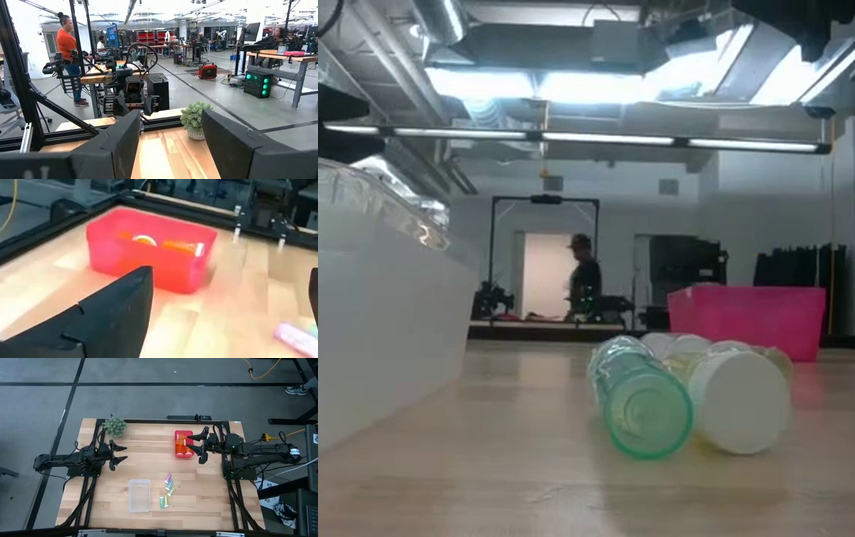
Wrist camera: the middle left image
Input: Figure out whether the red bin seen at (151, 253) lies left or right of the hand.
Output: Looks like left.
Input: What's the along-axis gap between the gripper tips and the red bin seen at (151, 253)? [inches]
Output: Looks like 11.7 inches.
